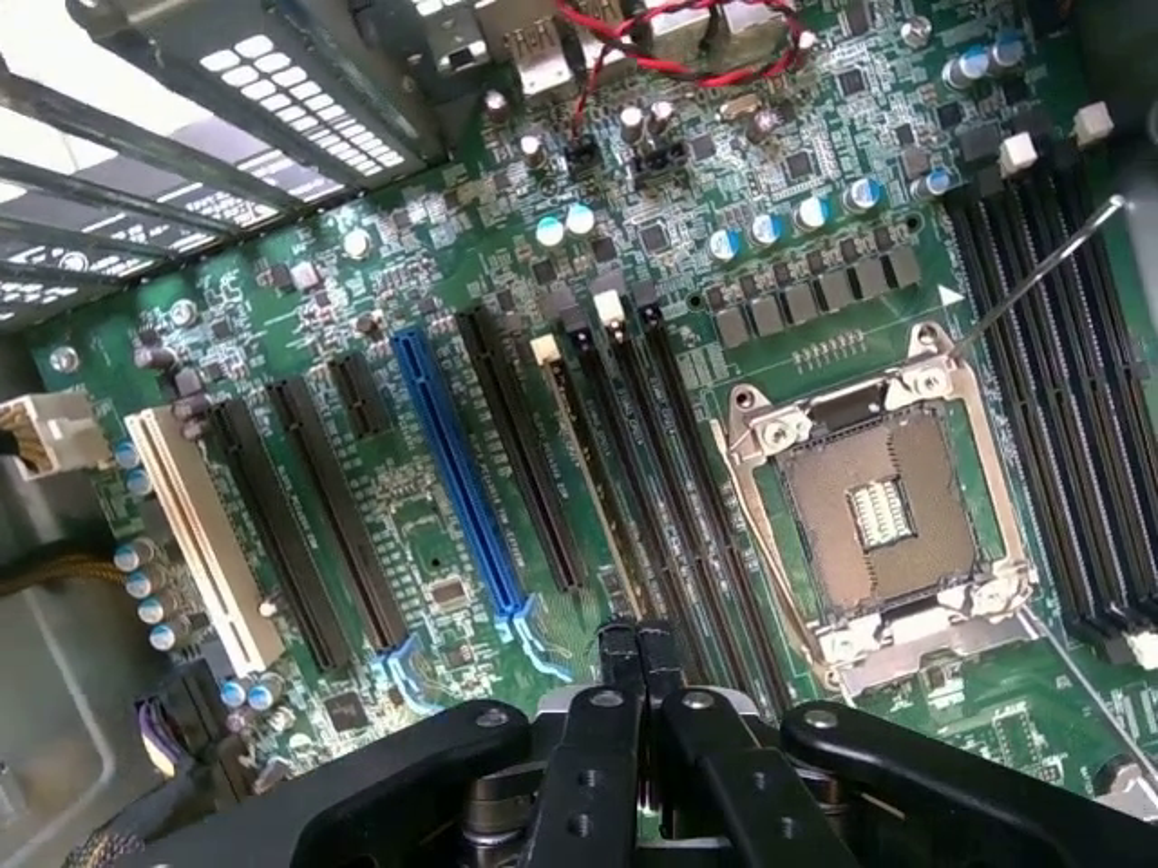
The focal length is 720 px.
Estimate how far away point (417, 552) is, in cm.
22.4
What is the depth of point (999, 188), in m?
0.184
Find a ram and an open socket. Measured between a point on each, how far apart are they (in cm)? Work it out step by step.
Ram: at (594, 474), depth: about 21.6 cm
Open socket: at (883, 510), depth: about 21.6 cm
Offset in the image plane: about 8.9 cm
Depth offset = 21.6 - 21.6 = 0.0 cm
Distance = sqrt(offset in the image plane^2 + depth offset^2) = sqrt(8.9^2 + 0.0^2) = 8.9 cm
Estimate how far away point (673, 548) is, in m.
0.219
